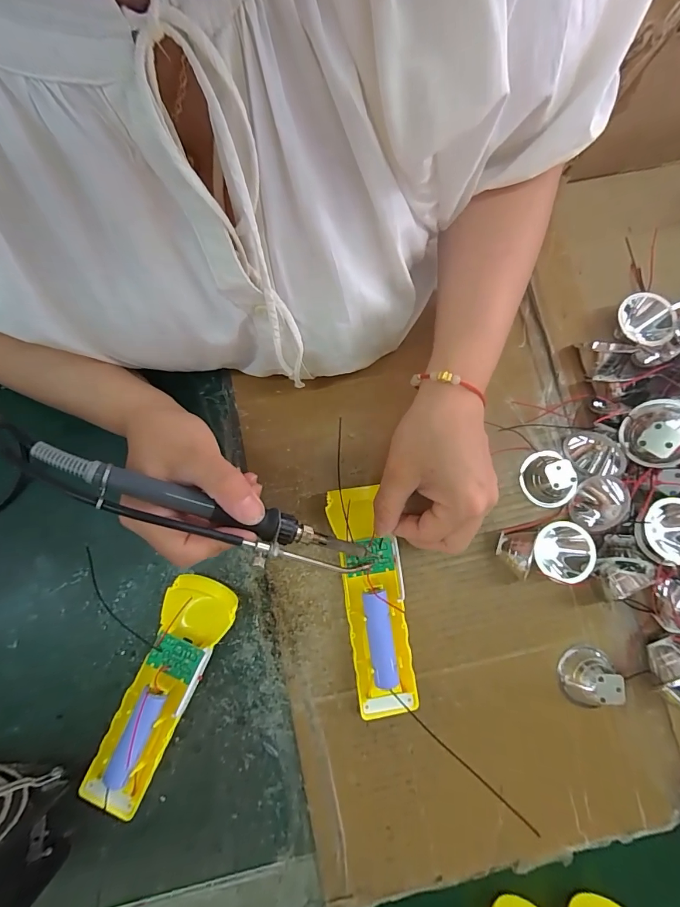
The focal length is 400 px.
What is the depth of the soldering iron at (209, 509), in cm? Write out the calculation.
Edges: (28, 455), (371, 555)
Real size across the line of sight: about 20.9 cm
Size in the image = sqrt((371 - 28)^2 + (555 - 455)^2) = 357 px
Depth = focal length * real size / size in the image = 400 * 20.9 / 357 = 23.4 cm
